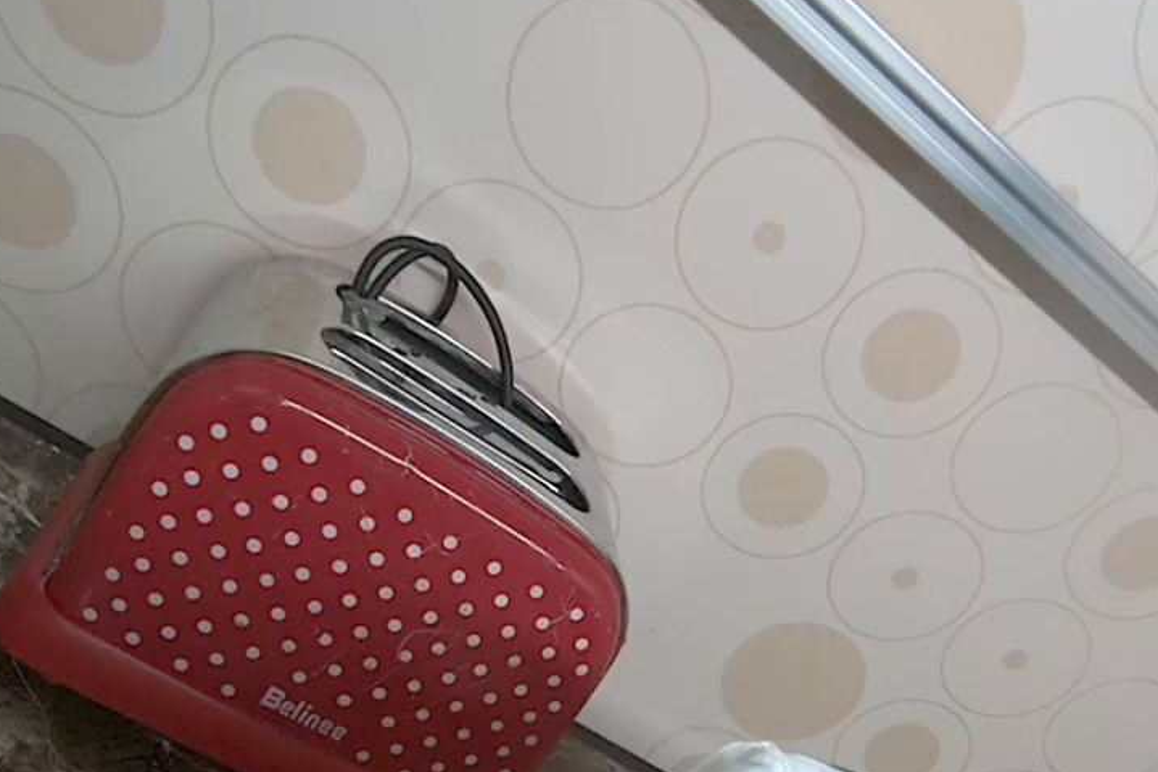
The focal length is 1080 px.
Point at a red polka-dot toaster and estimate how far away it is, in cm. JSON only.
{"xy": [318, 577], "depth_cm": 48.9}
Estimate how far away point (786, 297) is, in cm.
62.2
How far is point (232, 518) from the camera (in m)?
0.472
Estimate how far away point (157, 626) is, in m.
0.492
